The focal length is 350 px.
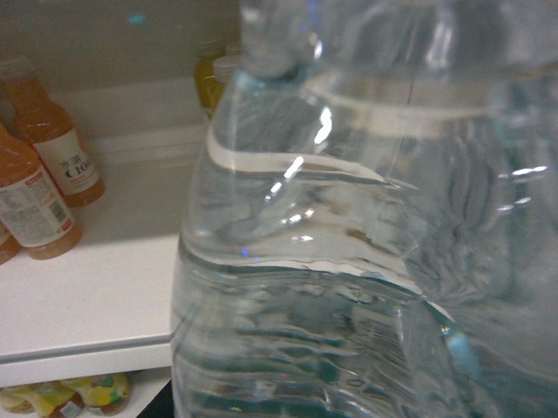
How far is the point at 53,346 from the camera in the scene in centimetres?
32.7

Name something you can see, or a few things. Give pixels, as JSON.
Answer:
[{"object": "water", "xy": [350, 243]}]

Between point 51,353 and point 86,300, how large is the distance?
0.06 metres

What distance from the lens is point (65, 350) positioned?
1.073 feet

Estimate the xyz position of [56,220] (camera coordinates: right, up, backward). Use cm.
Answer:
(-27.0, -0.4, -40.5)

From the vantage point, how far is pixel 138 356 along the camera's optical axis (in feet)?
1.08

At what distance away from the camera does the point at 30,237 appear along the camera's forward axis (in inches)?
15.65

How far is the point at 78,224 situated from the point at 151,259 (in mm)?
143

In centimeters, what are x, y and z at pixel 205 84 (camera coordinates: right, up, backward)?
(-10.4, 17.1, -44.8)

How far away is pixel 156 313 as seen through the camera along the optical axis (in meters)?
0.35

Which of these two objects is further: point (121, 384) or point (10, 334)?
point (121, 384)

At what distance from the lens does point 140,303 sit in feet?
1.18

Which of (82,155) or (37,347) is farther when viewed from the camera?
(82,155)

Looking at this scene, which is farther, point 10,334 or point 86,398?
point 86,398

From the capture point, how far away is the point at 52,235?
0.41 metres

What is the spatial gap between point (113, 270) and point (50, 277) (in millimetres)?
75

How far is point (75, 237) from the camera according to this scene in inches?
17.15

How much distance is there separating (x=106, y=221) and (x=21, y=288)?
12.3 centimetres
